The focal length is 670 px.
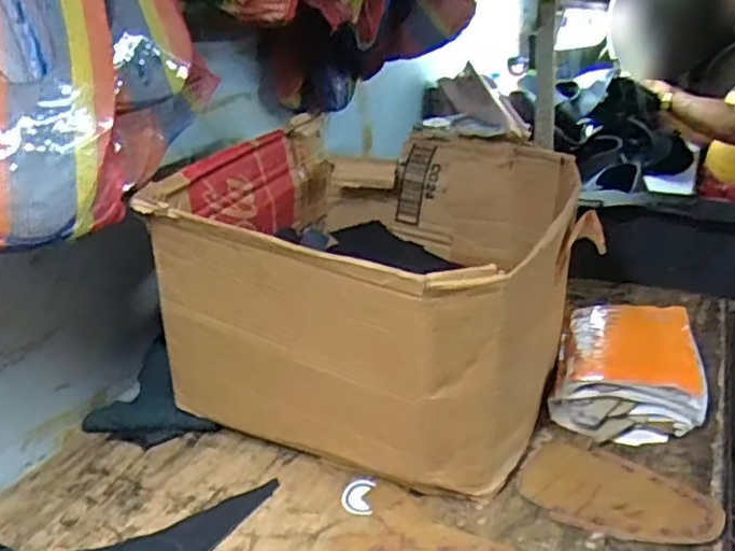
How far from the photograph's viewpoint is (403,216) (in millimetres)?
917

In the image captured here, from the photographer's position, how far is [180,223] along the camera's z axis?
22.46 inches

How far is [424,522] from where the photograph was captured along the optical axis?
0.566 m

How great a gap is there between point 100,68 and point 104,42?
23mm

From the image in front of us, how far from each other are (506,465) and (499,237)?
34.3cm

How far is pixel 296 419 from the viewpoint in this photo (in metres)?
0.614

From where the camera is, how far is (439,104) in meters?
1.526

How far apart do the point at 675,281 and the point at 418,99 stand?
67.2 centimetres

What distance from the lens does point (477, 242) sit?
0.881 m

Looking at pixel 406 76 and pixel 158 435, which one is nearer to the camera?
pixel 158 435

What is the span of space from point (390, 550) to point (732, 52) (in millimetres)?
1717

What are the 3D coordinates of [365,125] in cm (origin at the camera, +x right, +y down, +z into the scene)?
(-0.4, -26.6, 119.7)

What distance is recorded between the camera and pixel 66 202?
1.650 ft

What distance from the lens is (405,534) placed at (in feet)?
1.811

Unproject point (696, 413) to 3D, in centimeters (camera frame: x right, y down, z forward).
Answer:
(31.1, 13.1, 63.2)

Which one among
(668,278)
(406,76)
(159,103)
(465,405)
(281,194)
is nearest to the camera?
(465,405)

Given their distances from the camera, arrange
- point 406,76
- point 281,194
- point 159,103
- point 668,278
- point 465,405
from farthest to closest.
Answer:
point 406,76
point 668,278
point 281,194
point 159,103
point 465,405

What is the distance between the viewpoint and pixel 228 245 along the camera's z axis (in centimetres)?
55.7

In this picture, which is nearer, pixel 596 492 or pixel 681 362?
pixel 596 492

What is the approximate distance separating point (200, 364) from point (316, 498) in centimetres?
17.0

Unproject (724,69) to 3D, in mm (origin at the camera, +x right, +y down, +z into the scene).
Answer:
(958, -553, 1792)

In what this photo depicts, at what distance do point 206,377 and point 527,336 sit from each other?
309 mm

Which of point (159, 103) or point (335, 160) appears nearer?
point (159, 103)
